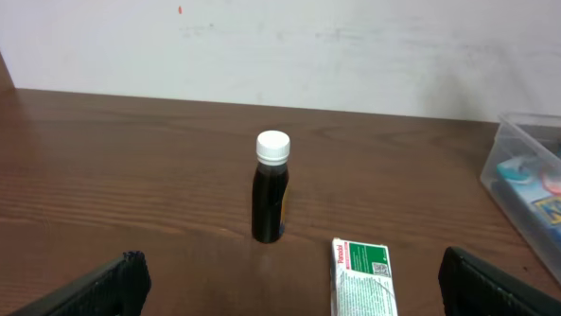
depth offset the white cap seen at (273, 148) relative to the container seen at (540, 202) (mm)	-58
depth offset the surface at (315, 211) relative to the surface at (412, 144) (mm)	-153
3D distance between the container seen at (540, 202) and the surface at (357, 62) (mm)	360
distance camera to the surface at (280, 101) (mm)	618
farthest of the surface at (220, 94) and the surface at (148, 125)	surface at (220, 94)
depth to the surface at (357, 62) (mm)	567
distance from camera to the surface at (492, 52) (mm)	540
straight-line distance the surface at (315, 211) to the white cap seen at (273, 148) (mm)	131
